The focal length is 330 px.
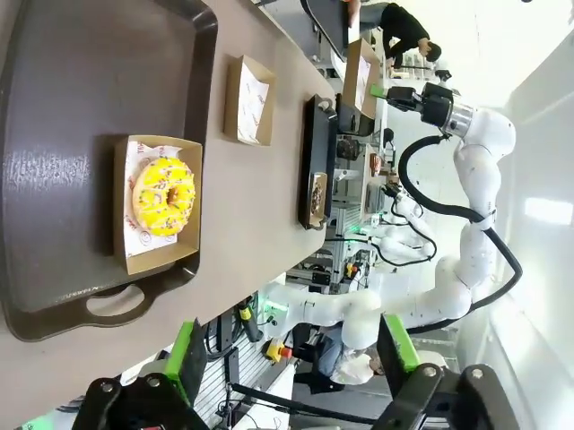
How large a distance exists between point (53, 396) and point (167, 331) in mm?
201

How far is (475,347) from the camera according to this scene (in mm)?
3904

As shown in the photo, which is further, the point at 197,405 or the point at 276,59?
the point at 197,405

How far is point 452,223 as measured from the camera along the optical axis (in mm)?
4195

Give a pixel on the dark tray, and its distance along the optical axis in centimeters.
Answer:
(54, 107), 23.4 centimeters

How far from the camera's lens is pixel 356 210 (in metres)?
2.74

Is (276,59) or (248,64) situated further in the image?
(276,59)

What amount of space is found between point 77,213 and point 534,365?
3.45 m

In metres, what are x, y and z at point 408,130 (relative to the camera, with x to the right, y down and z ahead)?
(1.690, -1.236, 4.163)

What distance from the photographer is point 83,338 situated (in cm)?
29.0

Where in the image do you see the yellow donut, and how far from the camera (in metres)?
(162, 196), 0.351 metres

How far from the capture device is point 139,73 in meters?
0.33

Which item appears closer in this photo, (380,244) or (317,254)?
(317,254)

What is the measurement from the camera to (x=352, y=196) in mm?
2723

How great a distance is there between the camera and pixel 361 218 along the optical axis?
2.72 meters

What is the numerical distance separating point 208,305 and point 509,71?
4655 mm

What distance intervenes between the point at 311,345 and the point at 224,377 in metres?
2.94

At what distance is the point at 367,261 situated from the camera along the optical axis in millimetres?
3169

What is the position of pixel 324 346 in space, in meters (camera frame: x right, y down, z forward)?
(0.417, 1.390, 3.366)
